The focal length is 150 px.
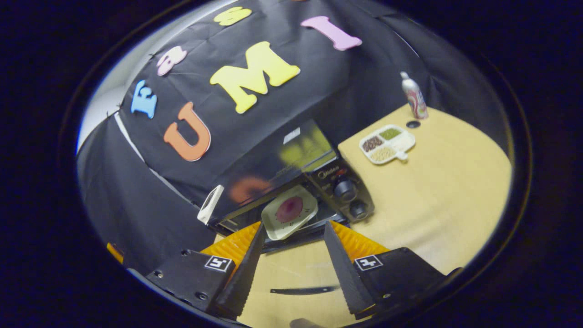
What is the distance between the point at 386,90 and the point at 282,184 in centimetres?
66.2

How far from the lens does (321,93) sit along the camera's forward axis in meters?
0.512

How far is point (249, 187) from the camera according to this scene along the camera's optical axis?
0.911 feet

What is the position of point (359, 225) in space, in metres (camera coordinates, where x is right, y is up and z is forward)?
(0.139, -0.138, 0.257)

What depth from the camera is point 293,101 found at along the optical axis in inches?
21.38

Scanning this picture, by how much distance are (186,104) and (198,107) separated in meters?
0.089

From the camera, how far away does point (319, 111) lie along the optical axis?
0.557 meters

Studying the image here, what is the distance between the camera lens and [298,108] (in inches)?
21.99

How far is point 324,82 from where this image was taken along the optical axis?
0.483 metres

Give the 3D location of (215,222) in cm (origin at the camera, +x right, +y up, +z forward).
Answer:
(-16.8, -13.7, 26.5)

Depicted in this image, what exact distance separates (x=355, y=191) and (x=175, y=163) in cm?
96.8

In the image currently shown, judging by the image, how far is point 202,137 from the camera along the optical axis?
2.034 feet

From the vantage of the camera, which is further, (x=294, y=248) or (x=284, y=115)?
(x=284, y=115)

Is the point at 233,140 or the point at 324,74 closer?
the point at 324,74

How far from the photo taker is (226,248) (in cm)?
8.8

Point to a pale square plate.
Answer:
(289, 212)

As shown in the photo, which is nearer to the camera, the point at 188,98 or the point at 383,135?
the point at 383,135

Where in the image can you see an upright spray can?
(413, 98)

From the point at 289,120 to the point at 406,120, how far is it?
47.4cm
